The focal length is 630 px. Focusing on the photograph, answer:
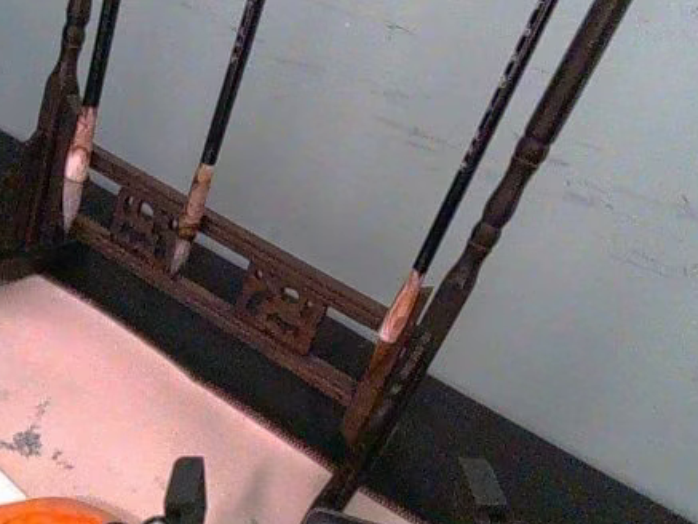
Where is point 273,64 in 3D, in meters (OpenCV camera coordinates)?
(-0.058, -0.150, 0.480)

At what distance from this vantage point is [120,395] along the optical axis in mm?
342

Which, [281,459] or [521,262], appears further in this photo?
[521,262]

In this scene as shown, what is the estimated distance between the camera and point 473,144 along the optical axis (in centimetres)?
26.4

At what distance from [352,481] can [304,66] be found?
304 millimetres

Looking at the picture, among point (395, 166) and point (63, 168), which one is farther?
point (395, 166)

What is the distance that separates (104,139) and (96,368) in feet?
0.927

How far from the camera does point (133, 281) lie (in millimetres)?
442

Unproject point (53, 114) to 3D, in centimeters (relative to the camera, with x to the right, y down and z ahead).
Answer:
(-17.2, -8.6, 35.6)

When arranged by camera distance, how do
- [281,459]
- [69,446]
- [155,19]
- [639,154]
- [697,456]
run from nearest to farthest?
[69,446] < [281,459] < [639,154] < [697,456] < [155,19]

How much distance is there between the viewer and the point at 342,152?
18.79 inches

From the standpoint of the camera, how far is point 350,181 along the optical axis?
0.481 meters

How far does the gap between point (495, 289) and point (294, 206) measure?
16.8cm

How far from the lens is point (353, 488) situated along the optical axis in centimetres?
31.3

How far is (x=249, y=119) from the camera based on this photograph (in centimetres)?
50.0

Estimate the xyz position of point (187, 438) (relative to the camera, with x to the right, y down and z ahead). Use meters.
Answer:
(-0.087, 0.096, 0.333)

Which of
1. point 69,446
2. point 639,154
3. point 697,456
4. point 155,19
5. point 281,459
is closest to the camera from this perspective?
point 69,446

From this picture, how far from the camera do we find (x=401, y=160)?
1.514 ft

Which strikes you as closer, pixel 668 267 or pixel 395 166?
pixel 668 267

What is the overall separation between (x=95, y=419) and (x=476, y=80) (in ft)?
1.040

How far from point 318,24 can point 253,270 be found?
21.8 centimetres

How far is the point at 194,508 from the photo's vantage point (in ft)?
0.449

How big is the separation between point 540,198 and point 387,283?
0.129 meters
